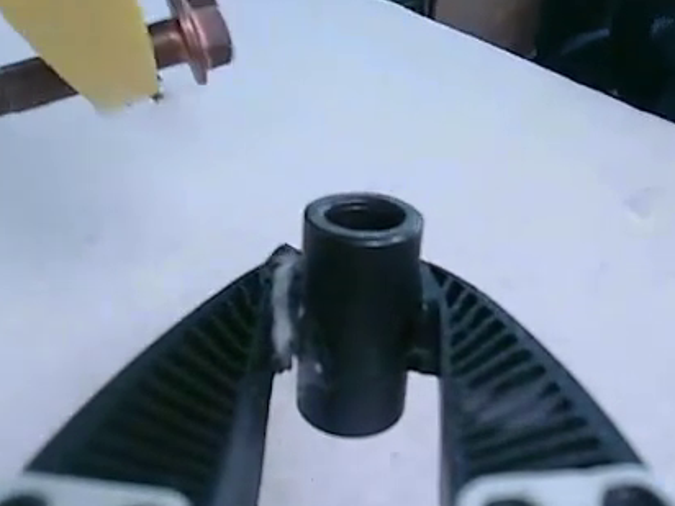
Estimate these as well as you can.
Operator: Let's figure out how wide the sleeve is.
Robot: 0.022 m.
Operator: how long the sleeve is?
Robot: 0.042 m.
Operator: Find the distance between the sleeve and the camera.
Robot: 0.121 m.
